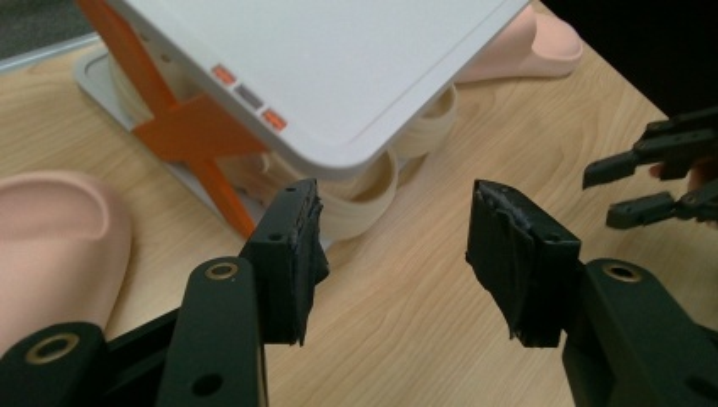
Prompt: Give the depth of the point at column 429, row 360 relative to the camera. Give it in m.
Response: Roughly 0.286 metres

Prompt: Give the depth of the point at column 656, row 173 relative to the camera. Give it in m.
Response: Roughly 0.323 metres

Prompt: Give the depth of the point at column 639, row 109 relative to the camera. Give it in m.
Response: Roughly 0.492 metres

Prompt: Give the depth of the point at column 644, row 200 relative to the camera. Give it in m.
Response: Roughly 0.263 metres

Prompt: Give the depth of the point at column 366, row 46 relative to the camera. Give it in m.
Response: Roughly 0.165 metres

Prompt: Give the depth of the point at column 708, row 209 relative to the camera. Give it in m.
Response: Roughly 0.247 metres

